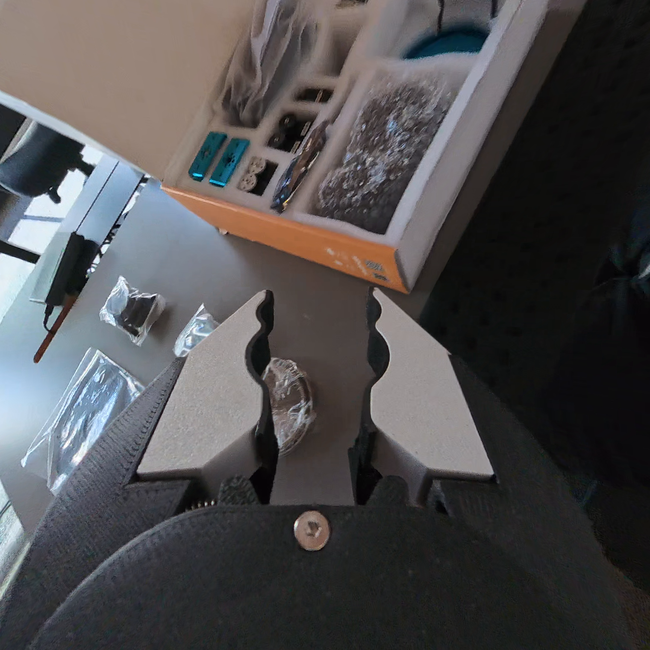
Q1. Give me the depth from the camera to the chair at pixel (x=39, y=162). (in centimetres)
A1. roughly 123.6 centimetres

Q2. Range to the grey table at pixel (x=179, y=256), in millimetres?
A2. roughly 416 millimetres

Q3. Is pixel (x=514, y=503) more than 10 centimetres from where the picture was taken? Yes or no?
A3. no

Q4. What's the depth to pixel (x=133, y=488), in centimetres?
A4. roughly 6.0 centimetres

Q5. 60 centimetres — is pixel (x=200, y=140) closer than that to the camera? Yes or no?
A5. yes

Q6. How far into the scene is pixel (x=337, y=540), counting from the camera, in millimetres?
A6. roughly 50 millimetres

